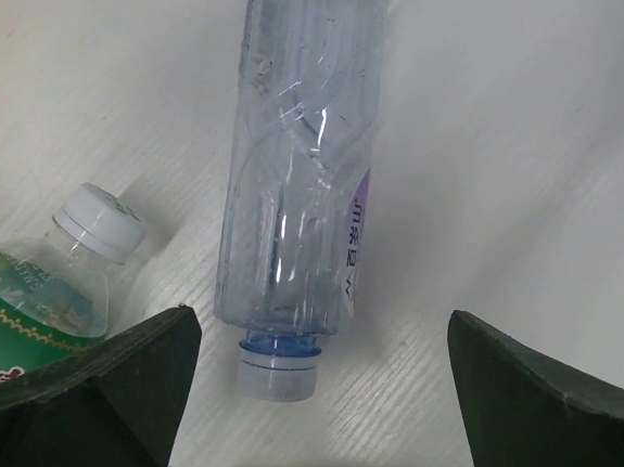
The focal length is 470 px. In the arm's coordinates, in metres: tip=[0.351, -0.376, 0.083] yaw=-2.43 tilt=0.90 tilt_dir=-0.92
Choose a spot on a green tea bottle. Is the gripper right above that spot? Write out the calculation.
Green tea bottle: at (9, 311)
Where the gripper would land: (319, 310)
Gap right in the image ≈ -0.102 m
Gap up in the image ≈ 0.001 m
Image right, in the arm's axes = (cos(yaw), sin(yaw)) = (cos(-2.43), sin(-2.43)) = (-0.757, -0.653)
Image up, in the arm's axes = (-sin(yaw), cos(yaw)) = (0.653, -0.757)
Move = gap right · image right + gap up · image up = -0.102 · (-0.757, -0.653) + 0.001 · (0.653, -0.757) = (0.078, 0.066) m
Target = tip + move = (0.351, -0.376) + (0.078, 0.066) = (0.429, -0.310) m
Distance to move = √(0.078² + 0.066²) = 0.102 m
Lined up (within 0.02 m)? 0.102 ≥ 0.02, so no
